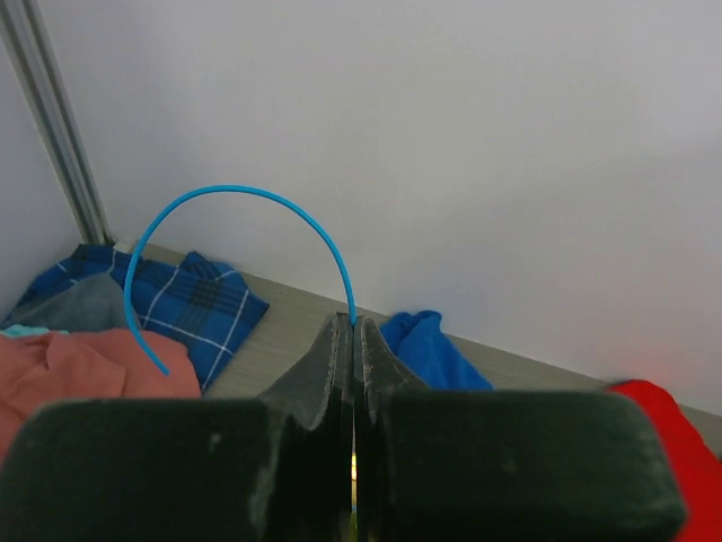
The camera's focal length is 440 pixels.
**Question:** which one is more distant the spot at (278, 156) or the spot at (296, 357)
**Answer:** spot at (296, 357)

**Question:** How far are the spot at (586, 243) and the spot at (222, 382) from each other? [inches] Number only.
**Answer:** 19.1

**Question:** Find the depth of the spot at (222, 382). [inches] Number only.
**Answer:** 22.9

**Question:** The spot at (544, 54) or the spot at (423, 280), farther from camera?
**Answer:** spot at (423, 280)

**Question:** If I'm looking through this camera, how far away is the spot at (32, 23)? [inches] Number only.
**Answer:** 17.3

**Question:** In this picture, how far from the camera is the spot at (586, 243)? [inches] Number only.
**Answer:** 20.4

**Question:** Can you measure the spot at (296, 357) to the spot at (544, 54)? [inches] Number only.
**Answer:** 18.4

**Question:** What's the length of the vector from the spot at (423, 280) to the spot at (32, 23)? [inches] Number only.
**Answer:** 20.7

